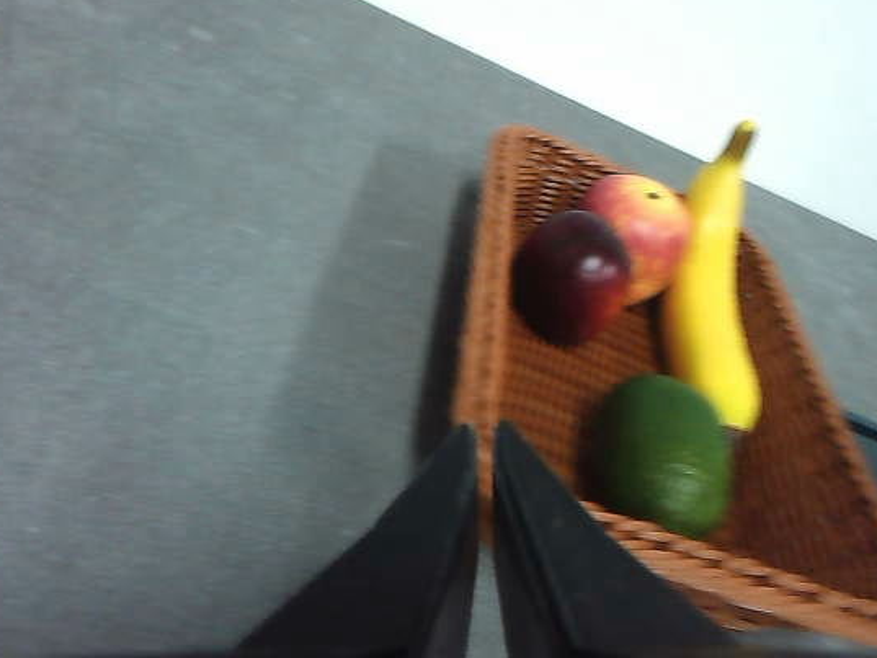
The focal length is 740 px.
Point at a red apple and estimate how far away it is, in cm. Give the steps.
Position in the image: (642, 226)
Edges: (623, 175), (669, 283)
Apparent size = sqrt((669 - 623)**2 + (283 - 175)**2) = 117 px
Physical size ~ 6.7 cm
Distance from the camera = focal length * physical size / apparent size = 740 * 6.7 / 117 = 42.4 cm
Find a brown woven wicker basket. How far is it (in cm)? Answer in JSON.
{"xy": [801, 528], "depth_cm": 32.8}
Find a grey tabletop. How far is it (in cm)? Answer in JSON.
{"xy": [180, 283], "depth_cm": 32.2}
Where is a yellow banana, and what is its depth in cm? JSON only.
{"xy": [711, 307], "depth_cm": 40.2}
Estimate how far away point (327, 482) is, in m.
0.278
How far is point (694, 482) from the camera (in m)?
0.280
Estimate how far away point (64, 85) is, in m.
0.394
